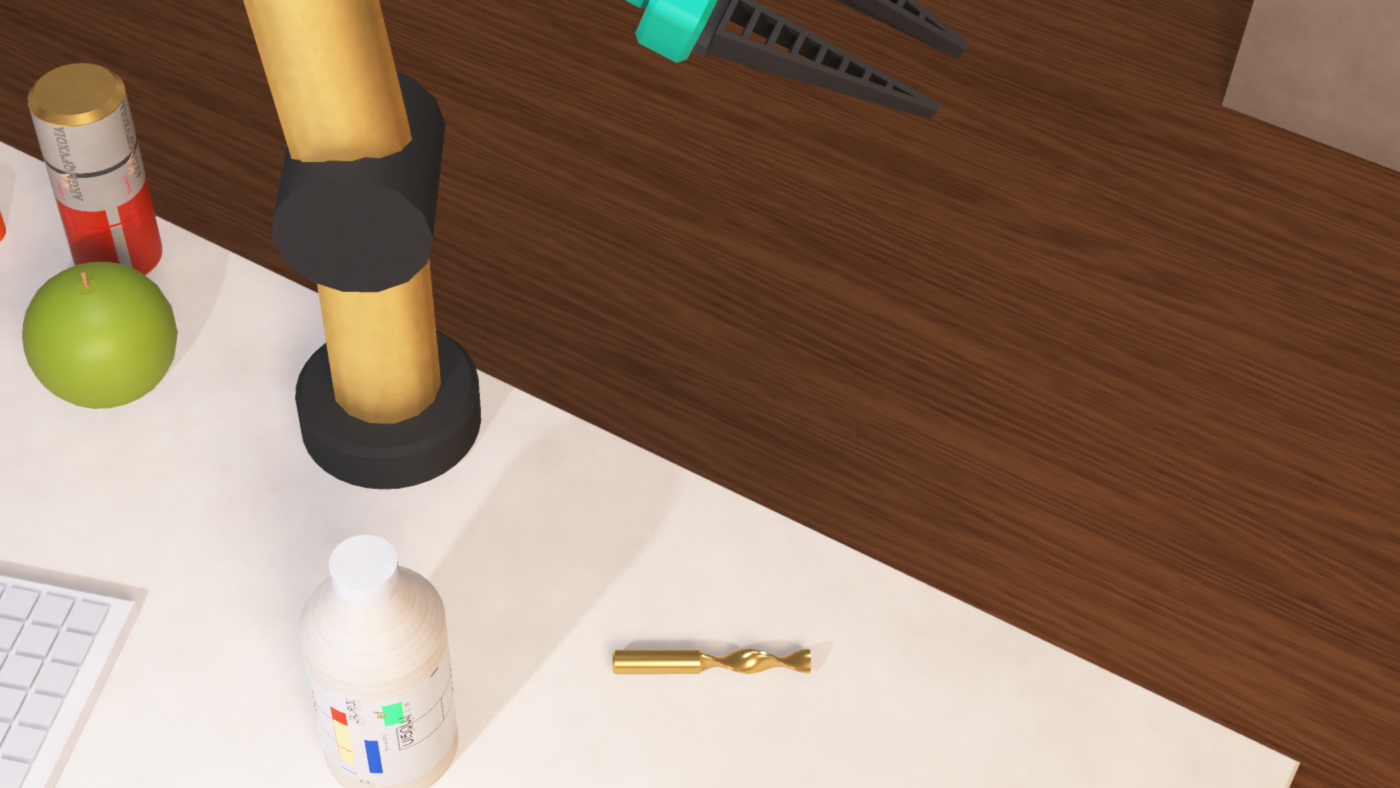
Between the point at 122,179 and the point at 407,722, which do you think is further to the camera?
the point at 122,179

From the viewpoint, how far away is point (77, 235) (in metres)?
1.149

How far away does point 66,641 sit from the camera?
3.257ft

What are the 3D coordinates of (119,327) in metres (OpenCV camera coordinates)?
(-0.316, -0.036, 1.068)

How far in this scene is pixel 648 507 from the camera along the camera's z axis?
3.559ft

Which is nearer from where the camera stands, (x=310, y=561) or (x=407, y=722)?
(x=407, y=722)

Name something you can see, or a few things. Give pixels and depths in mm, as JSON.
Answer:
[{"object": "bottle", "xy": [379, 670], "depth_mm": 879}, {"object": "can", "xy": [95, 166], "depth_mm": 1106}]

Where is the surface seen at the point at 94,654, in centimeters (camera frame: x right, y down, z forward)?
(-30.7, 13.2, 99.2)

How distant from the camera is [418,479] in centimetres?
108.1

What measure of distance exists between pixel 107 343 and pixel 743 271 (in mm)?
1368

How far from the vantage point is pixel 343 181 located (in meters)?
0.921

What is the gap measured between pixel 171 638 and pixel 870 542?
1.186 meters

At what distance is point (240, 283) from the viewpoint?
3.894ft

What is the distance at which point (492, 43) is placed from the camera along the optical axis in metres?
2.645

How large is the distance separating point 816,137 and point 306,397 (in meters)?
1.542

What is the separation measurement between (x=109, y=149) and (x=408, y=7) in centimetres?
163.5

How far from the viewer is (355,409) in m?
1.069

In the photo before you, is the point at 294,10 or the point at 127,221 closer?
the point at 294,10
